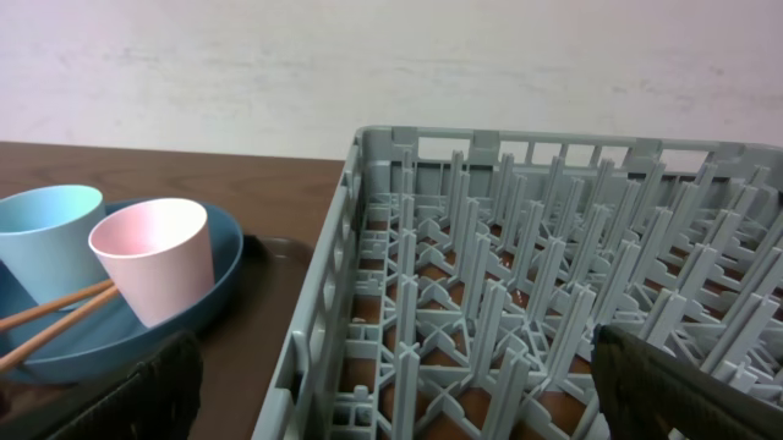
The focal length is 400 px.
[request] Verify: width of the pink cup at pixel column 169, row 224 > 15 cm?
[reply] Nope.
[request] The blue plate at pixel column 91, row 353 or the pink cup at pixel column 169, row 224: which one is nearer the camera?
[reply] The blue plate.
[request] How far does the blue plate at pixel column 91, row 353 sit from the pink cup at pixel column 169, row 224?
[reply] 10.7 cm.
